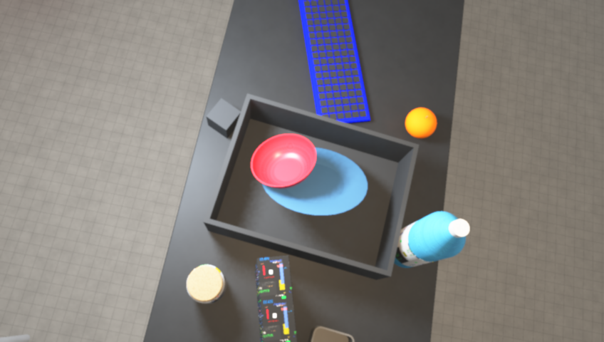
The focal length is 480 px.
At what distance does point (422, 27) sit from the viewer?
4.247ft

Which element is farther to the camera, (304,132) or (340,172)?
(304,132)

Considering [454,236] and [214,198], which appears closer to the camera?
[454,236]

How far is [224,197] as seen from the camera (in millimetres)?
1107

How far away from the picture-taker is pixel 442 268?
208.0cm

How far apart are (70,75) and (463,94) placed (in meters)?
1.839

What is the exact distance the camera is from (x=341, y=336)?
105.0 centimetres

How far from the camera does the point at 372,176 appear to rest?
115.9 cm

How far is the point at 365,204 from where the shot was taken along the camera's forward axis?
3.732 ft

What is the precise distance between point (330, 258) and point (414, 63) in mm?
592

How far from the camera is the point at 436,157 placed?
119.3cm

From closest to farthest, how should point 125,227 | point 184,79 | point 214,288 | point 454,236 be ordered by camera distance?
1. point 454,236
2. point 214,288
3. point 125,227
4. point 184,79

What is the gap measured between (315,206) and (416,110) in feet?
1.244

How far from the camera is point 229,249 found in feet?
3.539

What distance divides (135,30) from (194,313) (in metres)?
1.636

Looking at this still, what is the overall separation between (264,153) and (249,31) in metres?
0.375

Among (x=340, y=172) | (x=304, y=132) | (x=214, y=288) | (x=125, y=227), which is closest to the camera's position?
(x=214, y=288)

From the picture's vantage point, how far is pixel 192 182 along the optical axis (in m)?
1.112

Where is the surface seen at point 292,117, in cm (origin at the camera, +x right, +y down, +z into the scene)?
(-2.2, -12.3, 108.8)

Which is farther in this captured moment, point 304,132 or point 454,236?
point 304,132

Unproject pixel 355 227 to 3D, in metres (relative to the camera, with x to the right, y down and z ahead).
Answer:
(0.126, 0.133, 1.120)

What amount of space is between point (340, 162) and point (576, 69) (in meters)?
1.933

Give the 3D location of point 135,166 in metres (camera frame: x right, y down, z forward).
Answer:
(-0.719, -0.020, 2.062)
